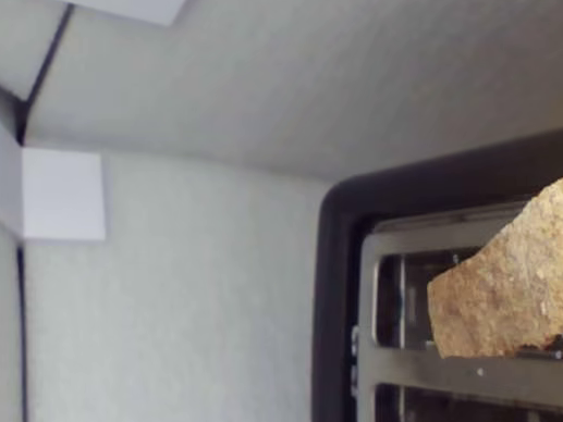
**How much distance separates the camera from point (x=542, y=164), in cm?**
43 cm

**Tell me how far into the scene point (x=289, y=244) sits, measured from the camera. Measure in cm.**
69 cm

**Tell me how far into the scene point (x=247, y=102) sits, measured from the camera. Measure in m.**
0.64 m

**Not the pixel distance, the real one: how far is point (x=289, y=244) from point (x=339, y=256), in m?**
0.16 m

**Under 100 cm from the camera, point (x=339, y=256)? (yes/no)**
yes

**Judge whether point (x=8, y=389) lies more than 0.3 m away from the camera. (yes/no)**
yes

